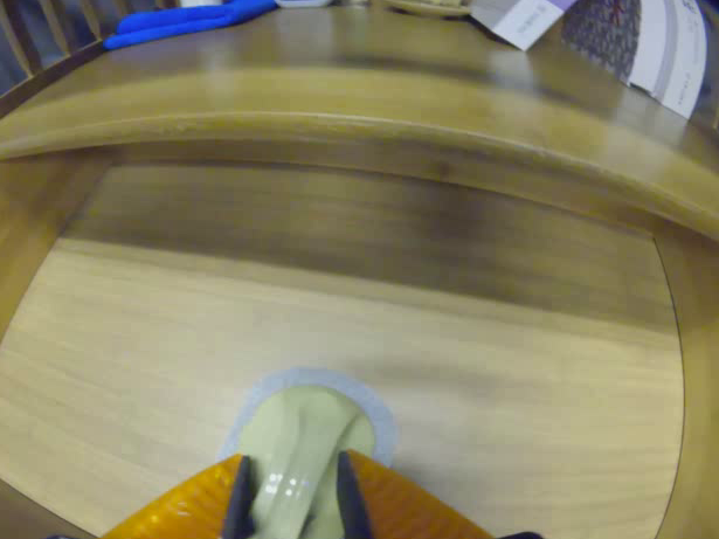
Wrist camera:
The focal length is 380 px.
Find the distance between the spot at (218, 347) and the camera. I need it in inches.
About 7.5 inches from the camera.
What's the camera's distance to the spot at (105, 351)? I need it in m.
0.182 metres.
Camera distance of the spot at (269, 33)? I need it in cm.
20.7 centimetres.
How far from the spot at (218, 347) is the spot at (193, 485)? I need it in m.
Roughly 0.103 metres.
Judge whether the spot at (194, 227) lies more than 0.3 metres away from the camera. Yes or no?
No.
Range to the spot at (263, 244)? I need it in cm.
It's about 23.1 centimetres away.
